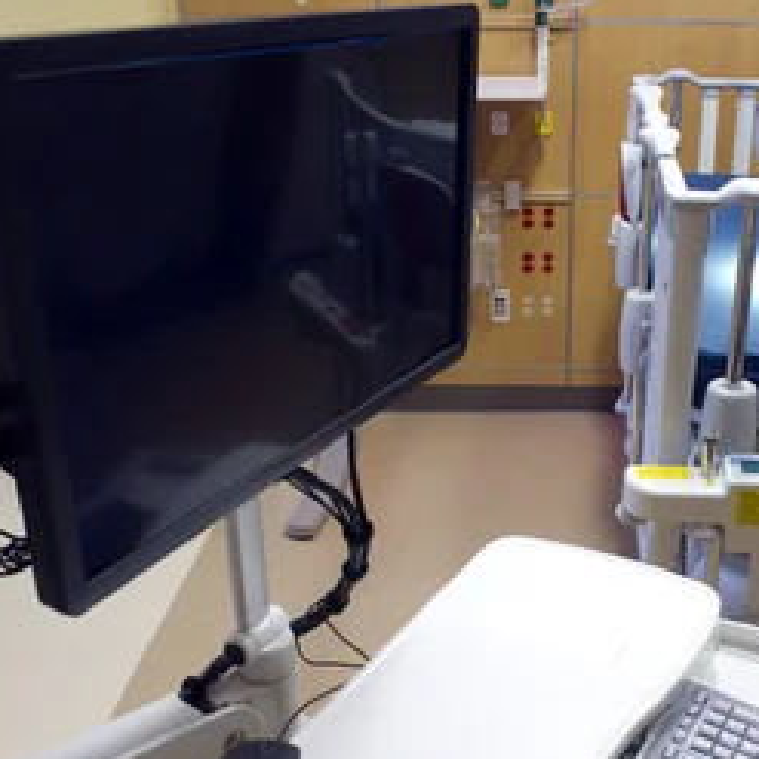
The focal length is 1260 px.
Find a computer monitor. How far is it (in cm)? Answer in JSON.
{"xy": [207, 259], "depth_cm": 86.8}
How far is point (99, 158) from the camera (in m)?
0.751
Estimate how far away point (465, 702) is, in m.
1.065
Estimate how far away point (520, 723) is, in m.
1.039
